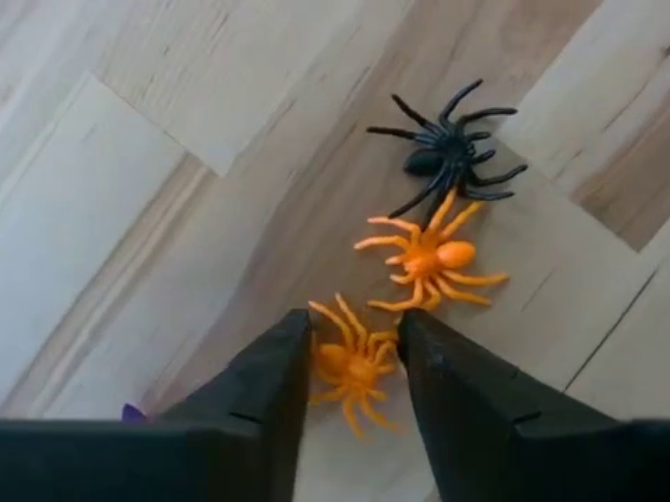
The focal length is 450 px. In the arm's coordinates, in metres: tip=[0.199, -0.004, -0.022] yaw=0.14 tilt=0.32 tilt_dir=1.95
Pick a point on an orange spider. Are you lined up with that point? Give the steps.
Orange spider: pixel (352, 366)
Going straight down, the gripper lands at: (364, 333)
Error right in the image ≈ -0.003 m
Error up in the image ≈ -0.006 m
Image right, in the arm's axes = (cos(yaw), sin(yaw)) = (cos(0.14), sin(0.14)) = (0.990, 0.140)
Image up, in the arm's axes = (-sin(yaw), cos(yaw)) = (-0.140, 0.990)
Move = error right × image right + error up × image up = -0.003 × (0.990, 0.140) + (-0.006) × (-0.140, 0.990) = (-0.002, -0.006) m
Goal = tip + move = (0.199, -0.004) + (-0.002, -0.006) = (0.197, -0.010) m
Length of the move = √((-0.002)² + (-0.006)²) = 0.006 m
Lined up (within 0.02 m)? 0.006 < 0.02, so yes
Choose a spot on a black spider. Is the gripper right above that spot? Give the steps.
Black spider: pixel (448, 140)
Going straight down, the gripper lands at: (364, 333)
Error right in the image ≈ 0.017 m
Error up in the image ≈ 0.044 m
Image right, in the arm's axes = (cos(yaw), sin(yaw)) = (cos(0.14), sin(0.14)) = (0.990, 0.140)
Image up, in the arm's axes = (-sin(yaw), cos(yaw)) = (-0.140, 0.990)
Move = error right × image right + error up × image up = 0.017 × (0.990, 0.140) + 0.044 × (-0.140, 0.990) = (0.011, 0.046) m
Goal = tip + move = (0.199, -0.004) + (0.011, 0.046) = (0.210, 0.042) m
Length of the move = √(0.011² + 0.046²) = 0.047 m
Lined up (within 0.02 m)? 0.047 ≥ 0.02, so no
